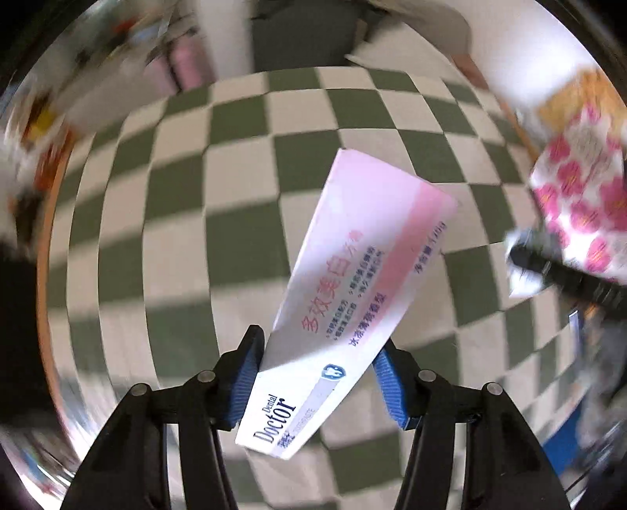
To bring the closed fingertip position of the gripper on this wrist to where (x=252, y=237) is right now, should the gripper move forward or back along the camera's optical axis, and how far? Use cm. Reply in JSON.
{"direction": "forward", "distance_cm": 10.6}

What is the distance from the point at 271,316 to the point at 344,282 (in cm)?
15.4

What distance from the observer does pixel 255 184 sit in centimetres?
24.7

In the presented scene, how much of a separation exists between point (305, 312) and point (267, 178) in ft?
0.665

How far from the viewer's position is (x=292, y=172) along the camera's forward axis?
0.835ft

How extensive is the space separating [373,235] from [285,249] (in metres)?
0.165

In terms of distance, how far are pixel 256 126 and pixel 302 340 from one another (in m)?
0.277

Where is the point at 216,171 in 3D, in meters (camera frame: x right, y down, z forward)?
(-0.116, -0.108, 0.247)

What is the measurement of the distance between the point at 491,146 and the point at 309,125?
327 millimetres

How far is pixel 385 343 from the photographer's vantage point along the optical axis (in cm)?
10.1

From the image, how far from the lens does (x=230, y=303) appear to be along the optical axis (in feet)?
0.726

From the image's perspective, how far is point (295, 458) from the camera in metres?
0.194

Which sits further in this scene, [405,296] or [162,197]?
[162,197]

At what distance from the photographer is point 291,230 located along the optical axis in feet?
0.790

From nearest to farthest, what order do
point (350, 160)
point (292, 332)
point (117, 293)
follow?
point (350, 160) → point (292, 332) → point (117, 293)

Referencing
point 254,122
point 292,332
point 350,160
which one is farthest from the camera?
point 254,122

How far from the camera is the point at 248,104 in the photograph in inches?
10.72

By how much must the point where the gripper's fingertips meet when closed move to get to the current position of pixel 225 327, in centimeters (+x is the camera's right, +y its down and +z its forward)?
(-8.8, 2.7, 8.6)

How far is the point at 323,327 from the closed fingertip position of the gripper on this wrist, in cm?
4.0

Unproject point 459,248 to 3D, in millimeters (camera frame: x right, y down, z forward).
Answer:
(177, -20, 258)

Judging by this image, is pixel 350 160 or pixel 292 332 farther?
pixel 292 332

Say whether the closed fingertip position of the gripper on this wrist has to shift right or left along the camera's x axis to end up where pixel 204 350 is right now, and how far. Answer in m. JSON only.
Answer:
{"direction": "left", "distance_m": 0.111}

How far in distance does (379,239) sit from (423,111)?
1.164ft

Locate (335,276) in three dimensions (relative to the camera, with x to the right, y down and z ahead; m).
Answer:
(0.007, 0.004, 0.084)

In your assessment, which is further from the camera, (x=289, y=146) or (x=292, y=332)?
(x=289, y=146)

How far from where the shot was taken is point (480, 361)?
0.232m

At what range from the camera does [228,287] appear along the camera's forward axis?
0.735 ft
